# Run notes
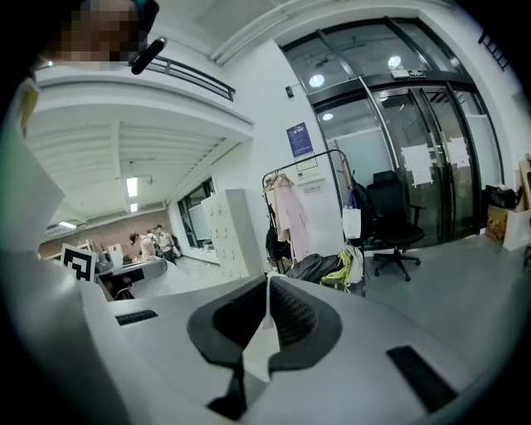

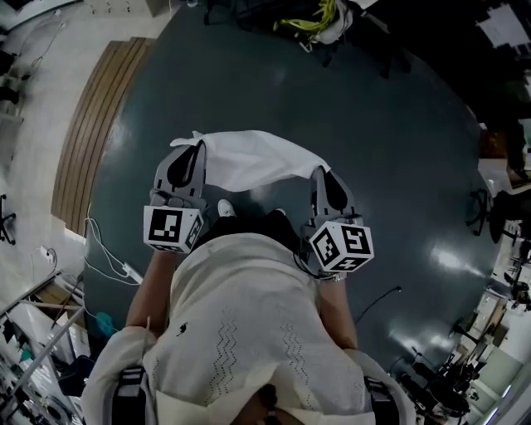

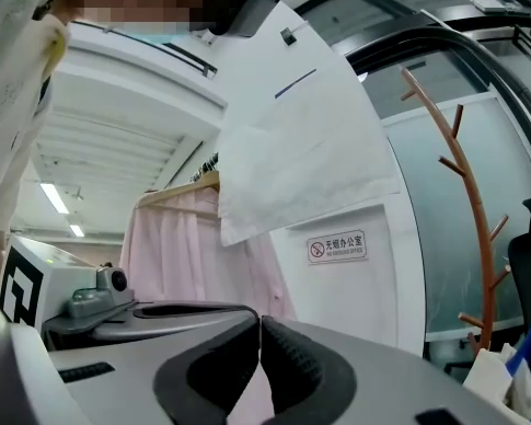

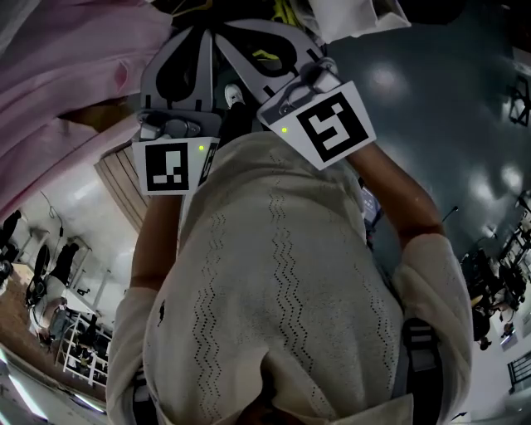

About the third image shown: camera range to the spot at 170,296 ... 0.3 m
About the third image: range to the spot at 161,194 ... 0.4 m
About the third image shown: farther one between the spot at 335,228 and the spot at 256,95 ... the spot at 256,95
